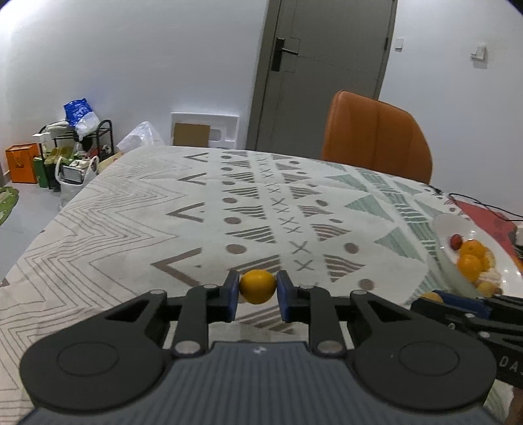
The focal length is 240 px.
How wide should I open the fingers to get around the orange at (x=257, y=283)? Measure in inches.
Answer:
0.8 in.
What depth does the camera see the red fruit at?
Options: 7.0 in | 10.9 in
Answer:
10.9 in
How far from the camera would you say the white plate is?
Options: 7.1 in | 11.5 in | 18.7 in
Answer:
11.5 in
Give me the direct distance from the red fruit at (x=456, y=239) to the white plate at (x=445, y=225).
Options: 0.7 in | 2.1 in | 1.2 in
Answer:
1.2 in
